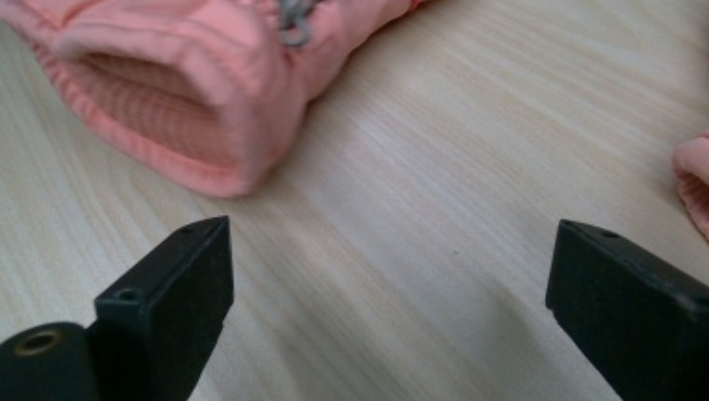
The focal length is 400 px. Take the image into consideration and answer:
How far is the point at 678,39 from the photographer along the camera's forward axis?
15.3cm

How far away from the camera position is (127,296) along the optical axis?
6.0cm

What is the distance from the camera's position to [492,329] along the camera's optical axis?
11.2cm

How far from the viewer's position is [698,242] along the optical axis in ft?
0.392

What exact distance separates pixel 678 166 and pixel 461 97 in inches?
2.70

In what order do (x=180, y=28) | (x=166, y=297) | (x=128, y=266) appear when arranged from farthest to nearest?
(x=128, y=266) → (x=180, y=28) → (x=166, y=297)

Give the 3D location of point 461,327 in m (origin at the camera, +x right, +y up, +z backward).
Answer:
(0.030, -0.036, -0.113)

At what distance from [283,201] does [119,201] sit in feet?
0.188

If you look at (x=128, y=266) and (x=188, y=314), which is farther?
(x=128, y=266)

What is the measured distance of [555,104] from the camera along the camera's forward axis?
0.144m

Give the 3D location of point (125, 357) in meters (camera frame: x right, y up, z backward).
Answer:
(-0.034, -0.023, -0.059)

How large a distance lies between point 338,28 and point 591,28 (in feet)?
0.330

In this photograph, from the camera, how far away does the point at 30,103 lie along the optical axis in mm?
160

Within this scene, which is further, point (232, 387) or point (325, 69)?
point (325, 69)

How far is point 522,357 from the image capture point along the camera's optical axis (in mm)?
109

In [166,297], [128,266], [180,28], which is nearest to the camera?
[166,297]

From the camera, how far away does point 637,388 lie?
0.066m

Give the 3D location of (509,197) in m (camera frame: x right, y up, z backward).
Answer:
(0.049, 0.001, -0.129)

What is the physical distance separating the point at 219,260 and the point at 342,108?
0.082 m

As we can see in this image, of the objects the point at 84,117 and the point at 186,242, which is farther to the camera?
the point at 84,117

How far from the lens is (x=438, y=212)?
129 mm

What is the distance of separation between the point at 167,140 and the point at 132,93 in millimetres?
16

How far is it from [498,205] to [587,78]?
6.3cm
